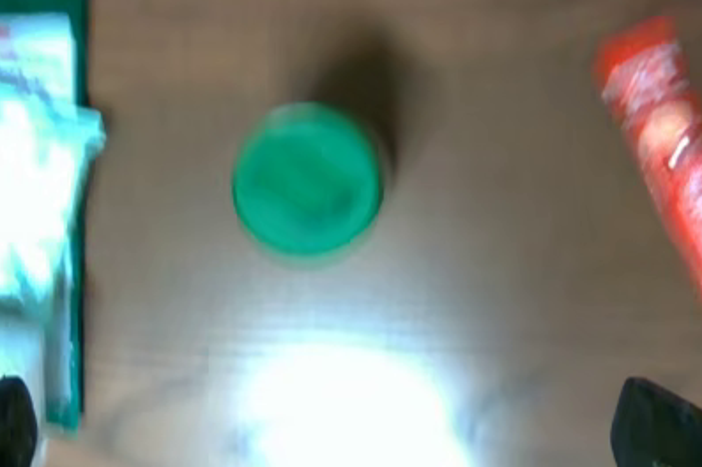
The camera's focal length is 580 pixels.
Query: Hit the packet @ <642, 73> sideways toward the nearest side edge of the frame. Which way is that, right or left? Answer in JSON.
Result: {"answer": "right"}
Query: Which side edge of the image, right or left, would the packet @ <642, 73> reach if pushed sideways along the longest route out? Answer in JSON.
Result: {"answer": "left"}
